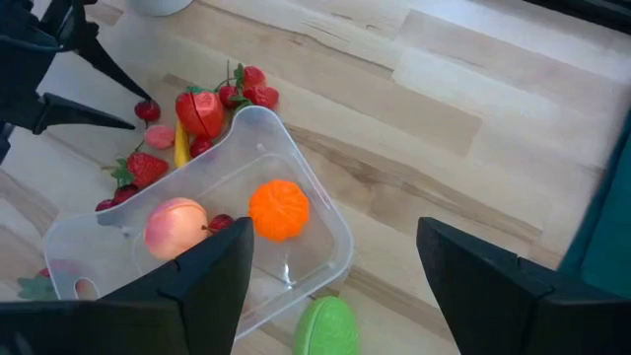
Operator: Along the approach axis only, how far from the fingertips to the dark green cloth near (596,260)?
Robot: 0.121 meters in the pointing direction.
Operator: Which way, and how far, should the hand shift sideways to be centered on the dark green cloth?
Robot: I'd say 0.218 meters to the right.
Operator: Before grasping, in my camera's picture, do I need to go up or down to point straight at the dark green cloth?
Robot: Down, in the image.
